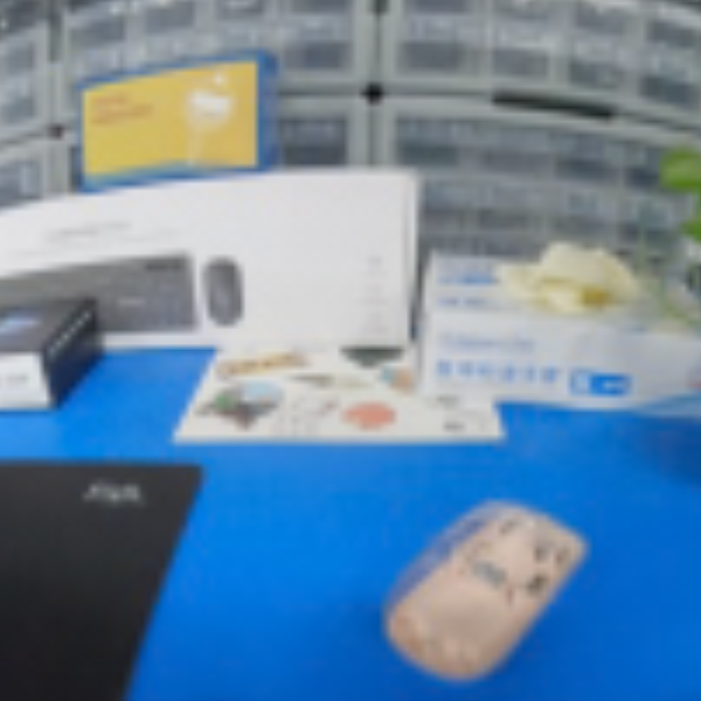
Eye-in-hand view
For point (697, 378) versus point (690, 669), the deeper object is point (697, 378).
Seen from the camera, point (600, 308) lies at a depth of 39.2 cm.
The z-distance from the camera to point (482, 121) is 46.5 cm.
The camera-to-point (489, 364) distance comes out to 39.8 cm.
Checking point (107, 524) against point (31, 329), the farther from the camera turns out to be point (31, 329).
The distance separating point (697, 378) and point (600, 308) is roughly 8.5 cm.
